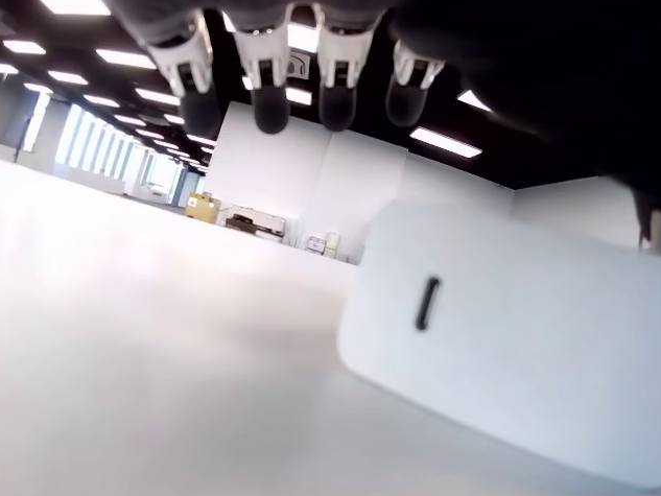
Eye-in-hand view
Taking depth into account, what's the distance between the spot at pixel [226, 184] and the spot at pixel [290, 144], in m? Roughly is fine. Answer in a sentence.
Taking depth into account, the spot at pixel [226, 184] and the spot at pixel [290, 144] are 1.14 meters apart.
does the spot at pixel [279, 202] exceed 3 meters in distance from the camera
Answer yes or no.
Yes.
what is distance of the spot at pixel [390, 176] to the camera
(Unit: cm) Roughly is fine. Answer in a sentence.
The spot at pixel [390, 176] appears at a camera distance of 654 centimeters.
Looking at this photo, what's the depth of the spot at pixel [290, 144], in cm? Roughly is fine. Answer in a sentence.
The z-distance from the camera to the spot at pixel [290, 144] is 646 centimeters.
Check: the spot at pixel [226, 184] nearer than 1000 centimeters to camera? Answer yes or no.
Yes.
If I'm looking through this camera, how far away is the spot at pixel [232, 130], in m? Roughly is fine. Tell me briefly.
The spot at pixel [232, 130] sits 6.41 meters from the camera.
